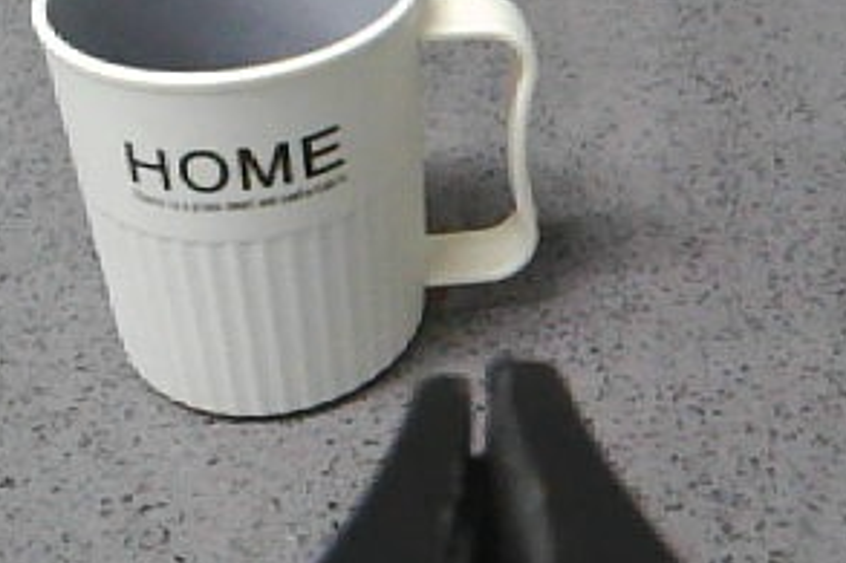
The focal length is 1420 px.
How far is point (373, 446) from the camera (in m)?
0.326
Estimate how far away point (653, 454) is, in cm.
32.0
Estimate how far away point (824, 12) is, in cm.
48.2
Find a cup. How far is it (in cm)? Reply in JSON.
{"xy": [238, 154], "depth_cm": 28.8}
